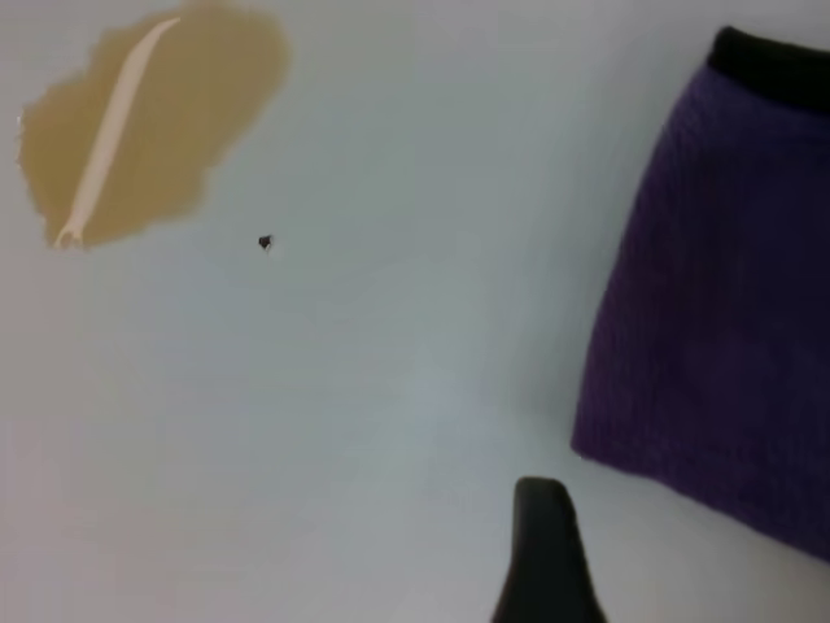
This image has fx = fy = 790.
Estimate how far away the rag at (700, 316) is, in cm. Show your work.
Actual size: about 11.0 cm
Opposite edges: (700, 69), (700, 501)
Size in pixels = 501 - 69 = 432 px
Distance from the camera = focal length * actual size / size in pixels = 790 * 11.0 / 432 = 20.1 cm
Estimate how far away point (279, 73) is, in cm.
23.1
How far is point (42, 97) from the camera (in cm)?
24.4
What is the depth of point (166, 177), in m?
0.24
